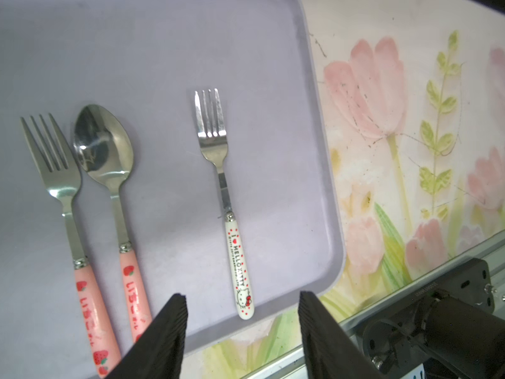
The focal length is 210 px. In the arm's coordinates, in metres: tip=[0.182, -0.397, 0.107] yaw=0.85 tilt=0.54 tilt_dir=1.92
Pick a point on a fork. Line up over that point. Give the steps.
Fork: pixel (209, 116)
Where the gripper would land: (214, 247)
Offset right in the image ≈ -0.004 m
Offset up in the image ≈ 0.104 m
Image right, in the arm's axes = (cos(yaw), sin(yaw)) = (cos(0.85), sin(0.85)) = (0.660, 0.751)
Image up, in the arm's axes = (-sin(yaw), cos(yaw)) = (-0.751, 0.660)
Move = offset right × image right + offset up × image up = -0.004 × (0.660, 0.751) + 0.104 × (-0.751, 0.660) = (-0.081, 0.066) m
Goal = tip + move = (0.182, -0.397) + (-0.081, 0.066) = (0.101, -0.331) m
Distance to move = √((-0.081)² + 0.066²) = 0.104 m
Lined up before the move (within 0.02 m)? 0.104 ≥ 0.02, so no
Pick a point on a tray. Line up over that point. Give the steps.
Tray: pixel (60, 55)
Where the gripper would land: (214, 247)
Offset right in the image ≈ -0.109 m
Offset up in the image ≈ 0.138 m
Image right, in the arm's axes = (cos(yaw), sin(yaw)) = (cos(0.85), sin(0.85)) = (0.660, 0.751)
Image up, in the arm's axes = (-sin(yaw), cos(yaw)) = (-0.751, 0.660)
Move = offset right × image right + offset up × image up = -0.109 × (0.660, 0.751) + 0.138 × (-0.751, 0.660) = (-0.176, 0.009) m
Goal = tip + move = (0.182, -0.397) + (-0.176, 0.009) = (0.006, -0.388) m
Distance to move = √((-0.176)² + 0.009²) = 0.176 m
Lined up before the move (within 0.02 m)? 0.176 ≥ 0.02, so no
